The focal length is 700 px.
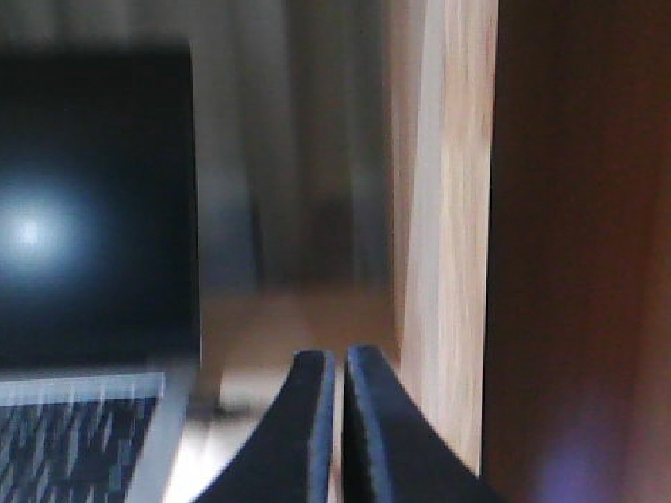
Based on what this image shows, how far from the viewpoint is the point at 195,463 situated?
40.1 centimetres

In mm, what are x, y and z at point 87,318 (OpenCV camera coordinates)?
(-167, 46, 479)

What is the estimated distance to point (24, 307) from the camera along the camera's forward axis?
48.1 cm

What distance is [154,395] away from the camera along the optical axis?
0.45 meters

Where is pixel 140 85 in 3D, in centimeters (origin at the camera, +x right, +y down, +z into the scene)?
(-13.4, -11.4, 47.9)

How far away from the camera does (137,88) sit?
1.573 feet

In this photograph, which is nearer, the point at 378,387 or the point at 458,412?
the point at 378,387

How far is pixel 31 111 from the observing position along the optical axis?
0.48m

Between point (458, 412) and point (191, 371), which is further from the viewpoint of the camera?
point (191, 371)

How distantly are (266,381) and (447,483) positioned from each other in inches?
16.07

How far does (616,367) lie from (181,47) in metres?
0.35

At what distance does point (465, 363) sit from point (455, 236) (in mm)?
52

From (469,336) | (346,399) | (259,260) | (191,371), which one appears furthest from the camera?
(259,260)

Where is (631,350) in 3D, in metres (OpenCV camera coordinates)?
(0.164, 0.055, 0.392)

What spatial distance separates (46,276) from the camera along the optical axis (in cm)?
48.2

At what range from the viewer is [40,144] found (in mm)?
482

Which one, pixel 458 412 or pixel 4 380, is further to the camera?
pixel 4 380

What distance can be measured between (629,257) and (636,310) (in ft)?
0.10

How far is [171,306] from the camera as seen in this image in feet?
1.57

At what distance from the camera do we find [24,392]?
18.15 inches

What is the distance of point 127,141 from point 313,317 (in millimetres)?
198

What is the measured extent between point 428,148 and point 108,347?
300 millimetres

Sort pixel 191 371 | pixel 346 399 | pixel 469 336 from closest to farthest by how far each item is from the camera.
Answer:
pixel 346 399
pixel 469 336
pixel 191 371
